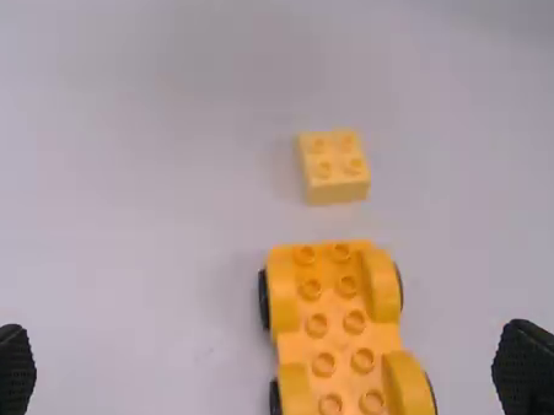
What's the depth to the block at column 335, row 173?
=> 9.9 in.
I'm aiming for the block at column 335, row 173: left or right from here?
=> Right.
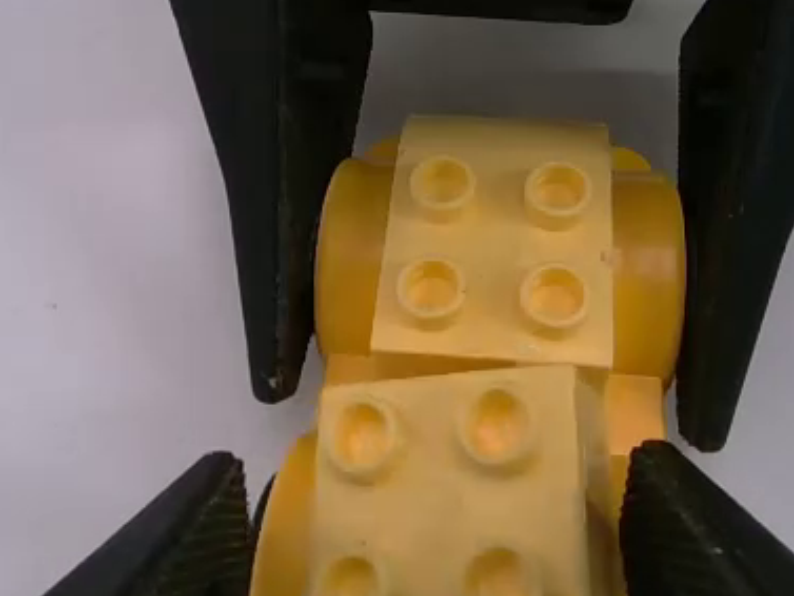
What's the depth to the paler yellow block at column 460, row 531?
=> 3.5 in.
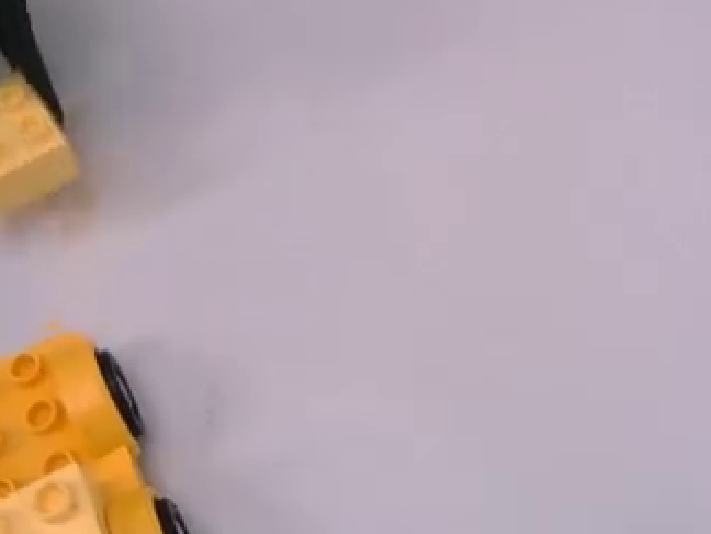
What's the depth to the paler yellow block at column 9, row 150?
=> 10.4 in.
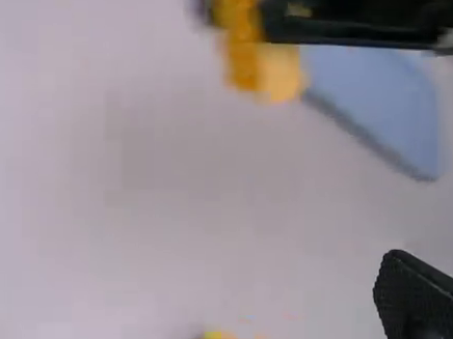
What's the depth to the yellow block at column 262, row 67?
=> 6.1 in.
